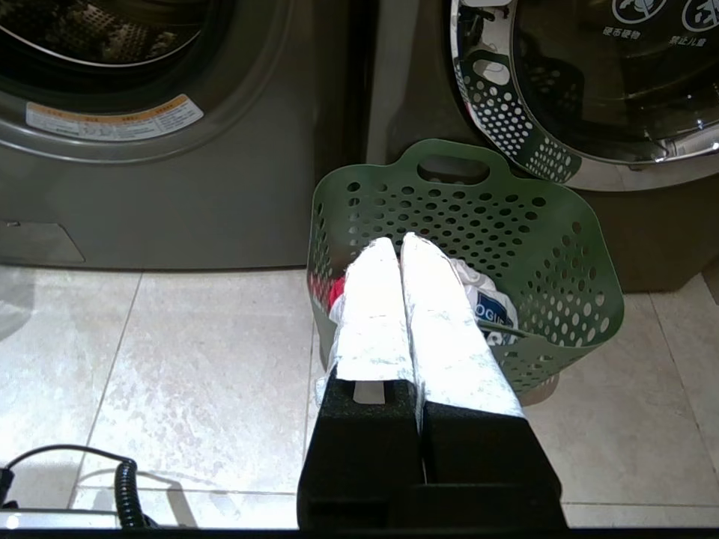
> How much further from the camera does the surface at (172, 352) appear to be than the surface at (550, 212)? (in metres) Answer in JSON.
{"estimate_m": 0.116}
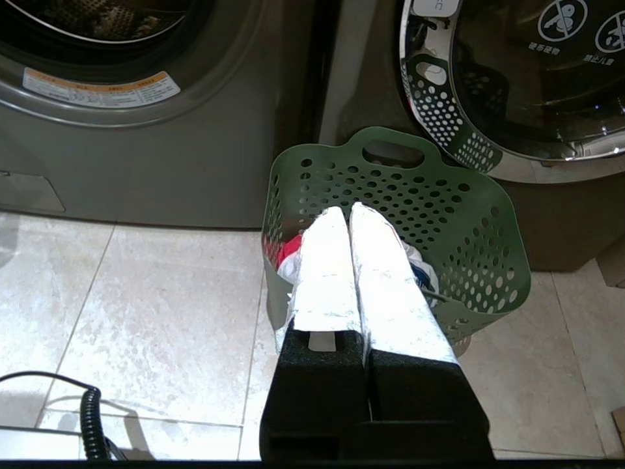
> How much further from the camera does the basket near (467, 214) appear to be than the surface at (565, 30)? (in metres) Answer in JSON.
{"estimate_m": 0.240}
